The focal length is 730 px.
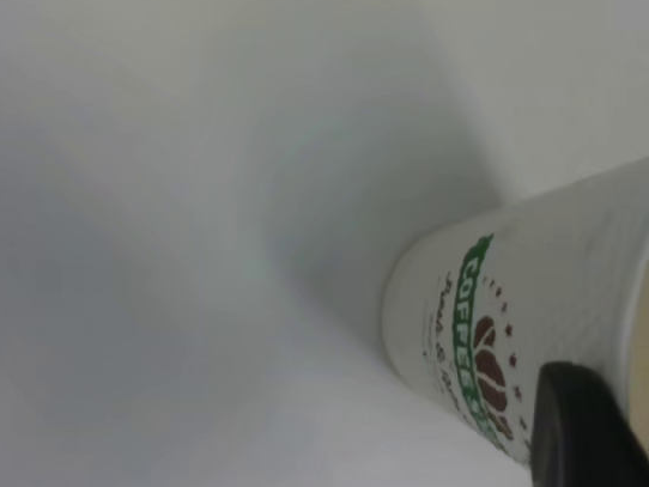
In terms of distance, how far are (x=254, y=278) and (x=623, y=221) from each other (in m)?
0.130

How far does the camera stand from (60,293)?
21.2 centimetres

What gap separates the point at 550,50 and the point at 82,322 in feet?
0.596

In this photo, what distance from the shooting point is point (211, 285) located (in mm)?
224

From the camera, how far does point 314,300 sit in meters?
0.233

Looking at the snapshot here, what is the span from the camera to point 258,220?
0.229 m

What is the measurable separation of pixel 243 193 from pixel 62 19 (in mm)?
70

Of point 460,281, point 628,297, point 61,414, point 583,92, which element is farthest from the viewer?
point 583,92

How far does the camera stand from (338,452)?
23.4cm

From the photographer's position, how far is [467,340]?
0.538 ft

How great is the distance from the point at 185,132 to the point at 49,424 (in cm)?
9.2

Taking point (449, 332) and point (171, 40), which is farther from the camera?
point (171, 40)

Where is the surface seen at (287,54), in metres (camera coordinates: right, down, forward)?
(-0.011, -0.060, 0.233)

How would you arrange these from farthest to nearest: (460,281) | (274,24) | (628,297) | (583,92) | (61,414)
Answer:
(583,92) → (274,24) → (61,414) → (460,281) → (628,297)

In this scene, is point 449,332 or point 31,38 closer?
point 449,332

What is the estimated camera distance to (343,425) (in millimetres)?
235

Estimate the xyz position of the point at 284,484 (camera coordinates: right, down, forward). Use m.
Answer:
(-0.012, 0.075, 0.229)

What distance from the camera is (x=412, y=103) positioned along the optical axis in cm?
24.5

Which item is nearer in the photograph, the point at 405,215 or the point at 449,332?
the point at 449,332

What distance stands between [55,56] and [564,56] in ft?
0.558

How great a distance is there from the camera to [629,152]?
0.879 feet

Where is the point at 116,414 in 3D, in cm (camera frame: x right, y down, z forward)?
(-6.0, 4.9, 21.5)
